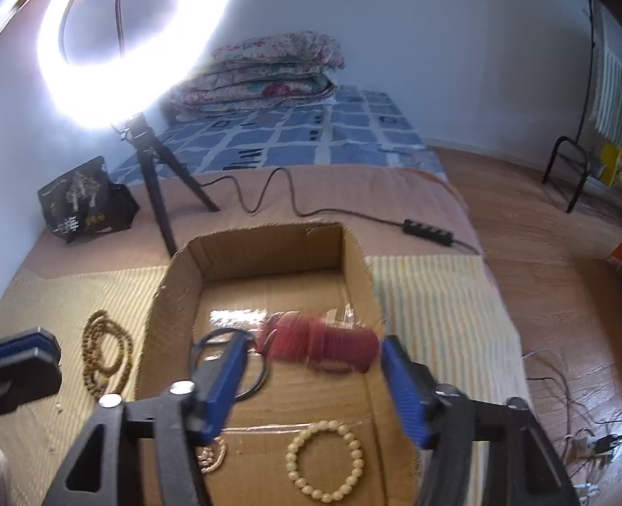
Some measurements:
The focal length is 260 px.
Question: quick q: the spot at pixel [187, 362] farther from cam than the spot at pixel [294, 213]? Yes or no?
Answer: No

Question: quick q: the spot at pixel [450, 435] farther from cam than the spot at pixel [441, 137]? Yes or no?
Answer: No

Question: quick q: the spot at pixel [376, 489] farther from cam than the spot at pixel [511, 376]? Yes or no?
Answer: No

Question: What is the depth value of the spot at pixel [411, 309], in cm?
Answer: 24.0

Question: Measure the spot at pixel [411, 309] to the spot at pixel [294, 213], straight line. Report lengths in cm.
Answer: 21.2

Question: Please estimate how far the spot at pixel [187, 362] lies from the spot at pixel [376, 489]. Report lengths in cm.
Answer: 19.1

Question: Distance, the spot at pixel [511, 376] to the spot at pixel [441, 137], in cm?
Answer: 157.4

